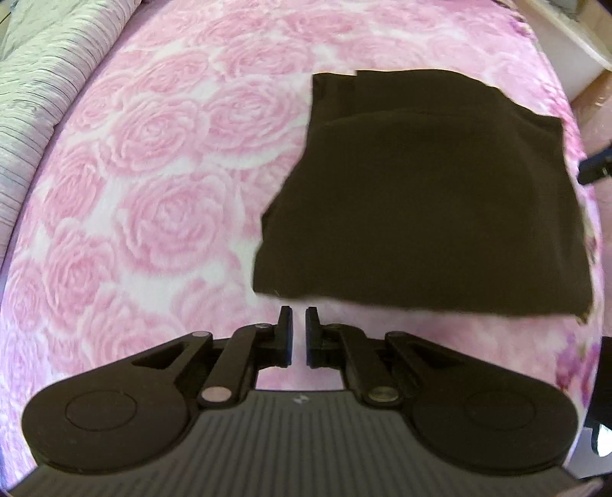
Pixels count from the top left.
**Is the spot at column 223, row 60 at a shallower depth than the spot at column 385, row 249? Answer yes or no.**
no

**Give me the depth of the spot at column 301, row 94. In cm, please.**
roughly 30.3 cm

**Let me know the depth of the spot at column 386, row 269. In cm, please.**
roughly 21.6 cm

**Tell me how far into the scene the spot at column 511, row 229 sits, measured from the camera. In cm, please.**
roughly 20.4 cm

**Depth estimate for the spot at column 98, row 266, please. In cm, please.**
roughly 27.5 cm

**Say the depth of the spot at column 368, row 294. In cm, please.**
roughly 22.2 cm

